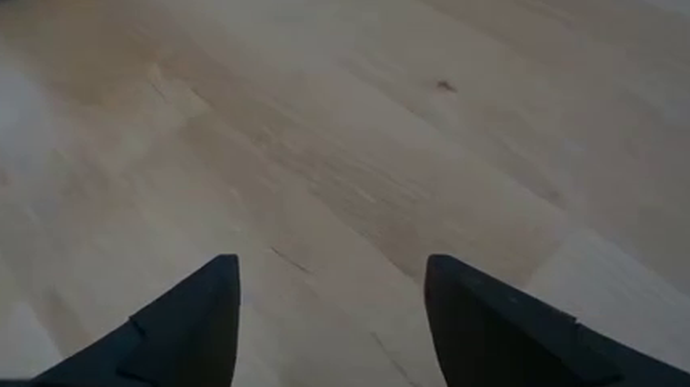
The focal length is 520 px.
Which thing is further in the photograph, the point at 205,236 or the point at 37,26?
the point at 37,26

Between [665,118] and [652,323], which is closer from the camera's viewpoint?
[652,323]

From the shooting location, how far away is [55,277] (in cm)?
15.6

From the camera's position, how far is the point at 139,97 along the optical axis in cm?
19.3

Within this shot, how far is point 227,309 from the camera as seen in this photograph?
88 millimetres

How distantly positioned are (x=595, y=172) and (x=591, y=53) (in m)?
0.048

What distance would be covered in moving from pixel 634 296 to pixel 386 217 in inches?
2.56

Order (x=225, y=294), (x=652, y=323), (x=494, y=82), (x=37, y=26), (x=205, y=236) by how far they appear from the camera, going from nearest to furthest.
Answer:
(x=225, y=294)
(x=652, y=323)
(x=205, y=236)
(x=494, y=82)
(x=37, y=26)

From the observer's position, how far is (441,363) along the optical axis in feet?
0.328

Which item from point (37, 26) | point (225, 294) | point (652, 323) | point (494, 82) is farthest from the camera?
point (37, 26)

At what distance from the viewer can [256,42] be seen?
0.660 ft

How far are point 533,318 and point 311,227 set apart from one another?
88mm

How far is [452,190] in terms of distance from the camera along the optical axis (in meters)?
0.160

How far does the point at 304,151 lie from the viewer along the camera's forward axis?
172 millimetres

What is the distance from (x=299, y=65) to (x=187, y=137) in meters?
0.050

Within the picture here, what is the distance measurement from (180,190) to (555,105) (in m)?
0.123

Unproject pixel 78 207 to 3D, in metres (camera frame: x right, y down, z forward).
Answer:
(-0.092, 0.005, 0.169)

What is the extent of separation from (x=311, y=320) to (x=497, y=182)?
6.8 centimetres

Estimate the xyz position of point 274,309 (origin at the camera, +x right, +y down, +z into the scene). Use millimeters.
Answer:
(-20, 32, 145)

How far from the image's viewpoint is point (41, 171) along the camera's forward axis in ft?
0.585

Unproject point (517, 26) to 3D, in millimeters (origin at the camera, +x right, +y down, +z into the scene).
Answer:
(60, -59, 192)

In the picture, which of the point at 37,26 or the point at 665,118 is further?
the point at 37,26

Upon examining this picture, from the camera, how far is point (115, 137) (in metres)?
0.183
